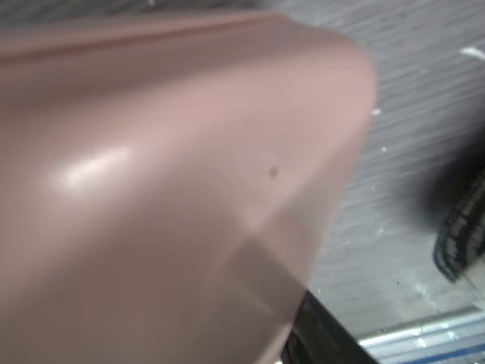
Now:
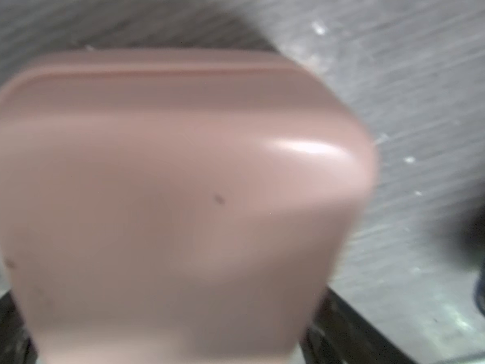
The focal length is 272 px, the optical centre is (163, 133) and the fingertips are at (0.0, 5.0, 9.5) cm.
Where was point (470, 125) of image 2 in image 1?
[437, 75]
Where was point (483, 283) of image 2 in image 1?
[442, 239]
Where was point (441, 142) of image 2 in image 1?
[407, 93]
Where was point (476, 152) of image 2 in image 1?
[442, 105]
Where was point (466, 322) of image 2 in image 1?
[426, 284]
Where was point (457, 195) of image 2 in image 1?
[421, 152]
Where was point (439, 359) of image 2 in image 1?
[399, 321]
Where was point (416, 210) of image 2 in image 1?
[381, 168]
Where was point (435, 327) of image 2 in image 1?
[397, 289]
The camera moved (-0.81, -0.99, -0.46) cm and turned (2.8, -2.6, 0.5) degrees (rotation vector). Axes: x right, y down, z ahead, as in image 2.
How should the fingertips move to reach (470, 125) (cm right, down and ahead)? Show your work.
Match in image 1: (437, 75)
Lens distortion: small
Corrected for the turn = (437, 75) rotated by (-2.8, 2.6, -0.5) degrees = (460, 84)
Shift in y = 84 - 125 = -41 px
Pixels from centre = 84 - 133 = -49 px
Depth = (focal length × move down - pixels from centre × move ahead) / shift = (272 × (-0.99) - (-49) × (-0.46)) / (-41) = (-269.28 - 22.54) / (-41) = -291.82 / (-41) = 7.1 cm
Right of the camera = (x - centre x) × depth / focal length = (470 - 163) × 7.1 / 272 = 8.0 cm
Down from the camera = (y - centre y) × depth / focal length = (125 - 133) × 7.1 / 272 = -0.2 cm
Offset = (right, down, depth) - fingertips = (8.0, -0.2, 7.1) - (0.0, 5.0, 9.5) = (8.0, -5.2, -2.4) cm
Between the fingers? no
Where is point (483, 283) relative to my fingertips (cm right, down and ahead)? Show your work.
Match in image 1: (442, 239)
Lens distortion: small, but non-square pixels can throw off triangulation
Estimated depth ≈ 10.1 cm
Right of the camera ≈ 11.9 cm
Down from the camera ≈ 5.3 cm
Offset = (right, down, depth) - fingertips = (11.9, 5.3, 10.1) - (0.0, 5.0, 9.5) = (11.9, 0.3, 0.6) cm
Between the fingers? no
